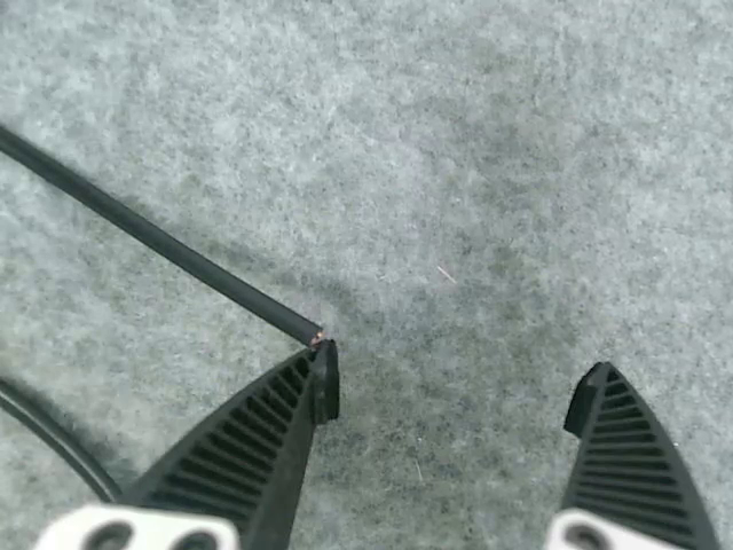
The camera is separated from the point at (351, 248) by 0.15 meters.
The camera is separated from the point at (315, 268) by 0.15 meters.
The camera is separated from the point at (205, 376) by 0.14 meters.
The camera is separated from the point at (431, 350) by 0.15 meters.
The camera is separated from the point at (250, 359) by 0.14 meters.
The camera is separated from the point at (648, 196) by 0.18 meters.
